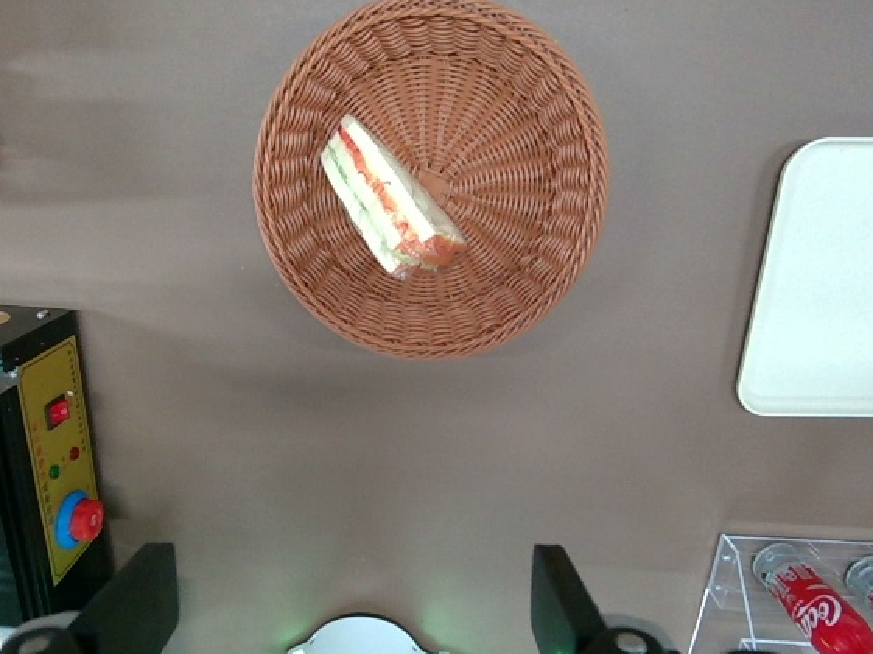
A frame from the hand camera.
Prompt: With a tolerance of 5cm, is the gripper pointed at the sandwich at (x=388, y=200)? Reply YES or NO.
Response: NO.

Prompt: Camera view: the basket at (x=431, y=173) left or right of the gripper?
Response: Right.

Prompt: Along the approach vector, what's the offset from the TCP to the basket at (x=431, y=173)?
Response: 392mm.

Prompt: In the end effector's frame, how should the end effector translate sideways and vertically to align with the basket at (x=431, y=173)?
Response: 39mm right, 152mm up.

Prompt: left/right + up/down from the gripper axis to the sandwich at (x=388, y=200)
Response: 2mm right, 123mm up.

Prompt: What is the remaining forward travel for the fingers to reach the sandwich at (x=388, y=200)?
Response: 319mm.

